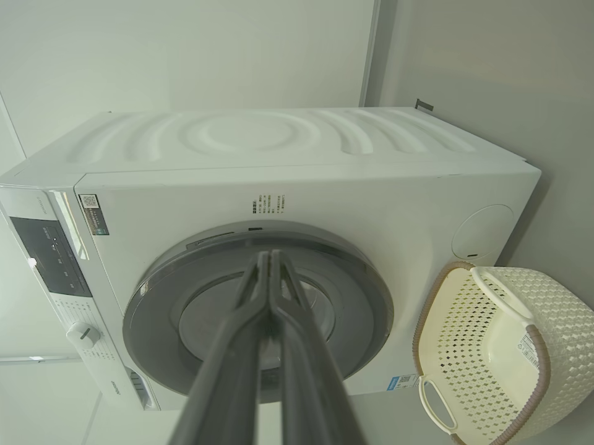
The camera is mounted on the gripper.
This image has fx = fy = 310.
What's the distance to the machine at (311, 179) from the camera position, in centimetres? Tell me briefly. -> The distance from the camera to the machine at (311, 179) is 41.3cm.
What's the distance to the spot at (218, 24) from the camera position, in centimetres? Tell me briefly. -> The distance from the camera to the spot at (218, 24) is 80.9cm.
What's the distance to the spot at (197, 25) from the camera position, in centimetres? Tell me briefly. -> The distance from the camera to the spot at (197, 25) is 80.0cm.
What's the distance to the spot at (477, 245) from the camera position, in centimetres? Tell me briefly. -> The distance from the camera to the spot at (477, 245) is 54.1cm.
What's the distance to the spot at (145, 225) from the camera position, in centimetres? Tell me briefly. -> The distance from the camera to the spot at (145, 225) is 41.2cm.
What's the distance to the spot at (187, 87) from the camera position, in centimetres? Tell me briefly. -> The distance from the camera to the spot at (187, 87) is 86.3cm.
